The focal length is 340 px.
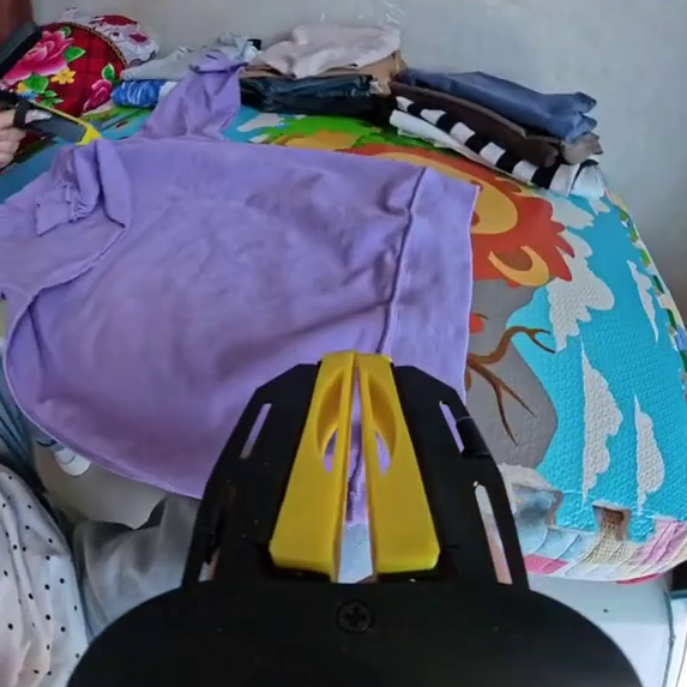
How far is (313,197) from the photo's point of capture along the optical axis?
0.428m

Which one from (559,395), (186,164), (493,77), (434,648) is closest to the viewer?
(434,648)

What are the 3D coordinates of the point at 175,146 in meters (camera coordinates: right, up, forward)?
(-0.279, 0.327, 0.470)

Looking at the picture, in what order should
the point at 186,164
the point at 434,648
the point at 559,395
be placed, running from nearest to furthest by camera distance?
the point at 434,648
the point at 559,395
the point at 186,164

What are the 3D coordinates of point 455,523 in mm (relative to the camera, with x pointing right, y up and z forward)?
(23, -37, 62)

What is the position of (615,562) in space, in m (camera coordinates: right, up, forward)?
(0.300, -0.239, 0.247)

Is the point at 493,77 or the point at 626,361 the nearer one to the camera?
the point at 626,361

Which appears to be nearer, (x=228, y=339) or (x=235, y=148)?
(x=228, y=339)

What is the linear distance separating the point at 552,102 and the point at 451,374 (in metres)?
0.743

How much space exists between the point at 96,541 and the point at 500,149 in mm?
961

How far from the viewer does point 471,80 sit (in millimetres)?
628

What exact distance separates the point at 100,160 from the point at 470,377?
0.615 metres

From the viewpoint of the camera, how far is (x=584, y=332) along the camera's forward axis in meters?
0.349

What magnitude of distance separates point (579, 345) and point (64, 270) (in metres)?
0.626

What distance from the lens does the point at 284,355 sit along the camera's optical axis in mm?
292

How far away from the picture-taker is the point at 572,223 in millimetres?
513

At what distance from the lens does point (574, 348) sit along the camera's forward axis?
334mm

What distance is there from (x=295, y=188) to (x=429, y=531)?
1.506ft

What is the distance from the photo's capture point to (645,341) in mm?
352

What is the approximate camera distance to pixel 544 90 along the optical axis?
0.764 metres

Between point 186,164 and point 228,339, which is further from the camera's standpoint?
point 186,164

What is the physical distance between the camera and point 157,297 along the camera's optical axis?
32.9 centimetres

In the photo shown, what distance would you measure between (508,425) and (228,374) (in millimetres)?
254
